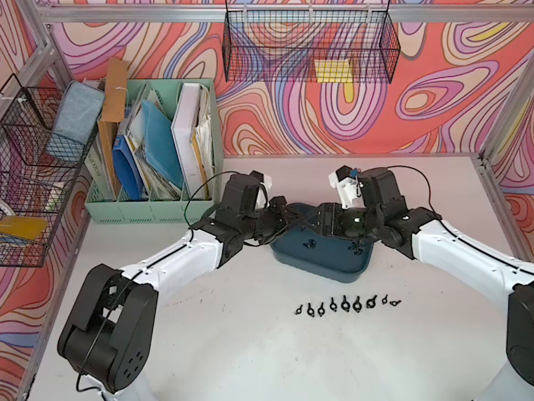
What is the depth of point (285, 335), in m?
0.888
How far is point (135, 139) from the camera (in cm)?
93.0
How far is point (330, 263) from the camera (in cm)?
95.5
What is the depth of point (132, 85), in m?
1.051
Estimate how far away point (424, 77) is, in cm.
107.6
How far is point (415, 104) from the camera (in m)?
1.136
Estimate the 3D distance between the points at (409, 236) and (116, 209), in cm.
72.8
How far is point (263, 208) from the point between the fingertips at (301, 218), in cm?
10.4
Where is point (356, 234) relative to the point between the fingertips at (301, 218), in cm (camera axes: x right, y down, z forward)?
9.8, 2.4, -11.4
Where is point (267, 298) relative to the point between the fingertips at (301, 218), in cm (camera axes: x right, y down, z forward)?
-7.7, 18.9, 6.0
